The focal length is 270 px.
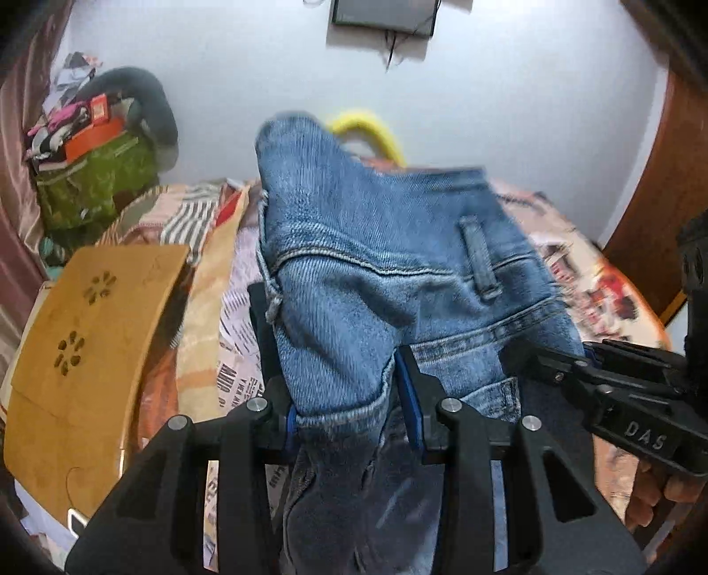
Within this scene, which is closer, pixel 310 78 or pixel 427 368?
pixel 427 368

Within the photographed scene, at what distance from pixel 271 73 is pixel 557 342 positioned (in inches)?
49.29

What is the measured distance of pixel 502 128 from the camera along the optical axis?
3.503ft

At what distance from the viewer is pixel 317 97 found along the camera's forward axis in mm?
950

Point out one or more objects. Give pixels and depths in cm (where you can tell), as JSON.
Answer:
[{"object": "tan wooden board", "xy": [84, 354]}, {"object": "green patterned bag", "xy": [97, 181]}, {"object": "faded blue denim pants", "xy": [376, 274], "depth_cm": 11.1}]

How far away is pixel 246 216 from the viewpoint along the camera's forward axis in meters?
0.395

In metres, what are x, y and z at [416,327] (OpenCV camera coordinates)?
(0.030, 0.021, 0.129)

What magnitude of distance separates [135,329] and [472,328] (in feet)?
1.292

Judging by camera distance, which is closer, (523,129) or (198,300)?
(198,300)

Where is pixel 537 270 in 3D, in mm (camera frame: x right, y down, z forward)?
(99, -8, 124)

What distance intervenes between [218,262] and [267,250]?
0.297m

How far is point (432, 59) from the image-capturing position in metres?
0.831

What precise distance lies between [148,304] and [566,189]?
6.818 feet

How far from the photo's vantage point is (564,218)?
522 millimetres

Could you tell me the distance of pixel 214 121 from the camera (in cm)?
94.2

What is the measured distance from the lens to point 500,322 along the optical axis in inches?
4.97

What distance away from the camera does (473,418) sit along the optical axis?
6.7cm

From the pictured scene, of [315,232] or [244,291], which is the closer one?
[315,232]
